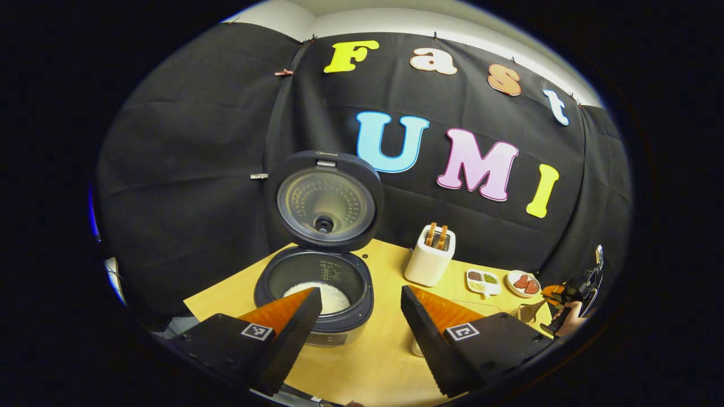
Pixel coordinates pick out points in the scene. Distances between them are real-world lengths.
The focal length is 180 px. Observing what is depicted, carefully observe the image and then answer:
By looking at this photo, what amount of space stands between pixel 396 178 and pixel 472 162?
1.138 ft

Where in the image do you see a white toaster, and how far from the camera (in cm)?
(429,260), 49.5 cm

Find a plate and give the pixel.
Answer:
(525,282)

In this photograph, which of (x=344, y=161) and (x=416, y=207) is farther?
(x=416, y=207)

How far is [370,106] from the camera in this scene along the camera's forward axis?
727mm

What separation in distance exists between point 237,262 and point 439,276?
1.001m

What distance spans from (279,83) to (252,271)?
3.620 ft

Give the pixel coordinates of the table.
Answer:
(373, 367)

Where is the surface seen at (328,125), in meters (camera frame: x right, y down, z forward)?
(-0.171, -0.462, 0.811)

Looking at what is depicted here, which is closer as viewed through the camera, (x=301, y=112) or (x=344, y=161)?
(x=344, y=161)

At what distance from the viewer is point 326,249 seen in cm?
40.9

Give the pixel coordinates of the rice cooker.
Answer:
(348, 323)

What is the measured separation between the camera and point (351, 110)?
76.0 centimetres

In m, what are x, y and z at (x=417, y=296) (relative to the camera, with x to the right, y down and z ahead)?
(0.041, 0.077, 0.117)

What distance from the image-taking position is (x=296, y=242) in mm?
404

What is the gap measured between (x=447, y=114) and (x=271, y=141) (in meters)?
0.905

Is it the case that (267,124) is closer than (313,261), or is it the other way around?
(313,261)

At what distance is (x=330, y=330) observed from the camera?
217 mm

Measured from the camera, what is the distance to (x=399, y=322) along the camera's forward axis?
0.377 metres

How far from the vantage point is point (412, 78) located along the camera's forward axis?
62.4 cm

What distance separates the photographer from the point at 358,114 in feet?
2.473
